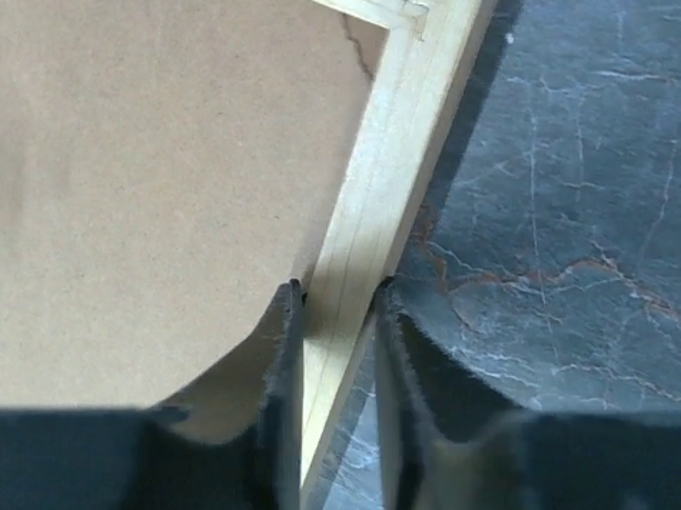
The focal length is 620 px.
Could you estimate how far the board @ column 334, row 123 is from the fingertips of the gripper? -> ~1.6 inches
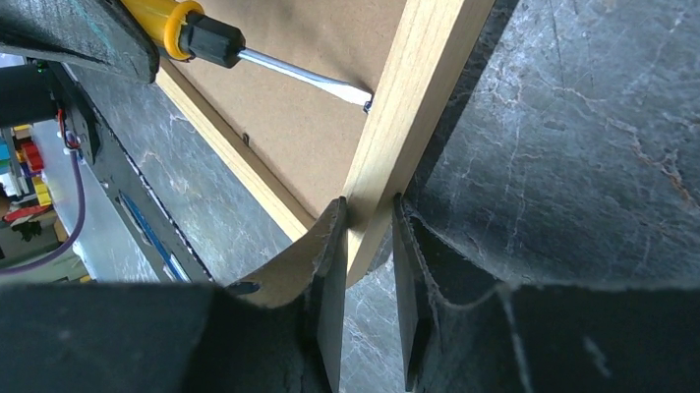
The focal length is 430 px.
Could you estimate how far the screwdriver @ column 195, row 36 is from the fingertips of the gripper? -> ~3.2 inches
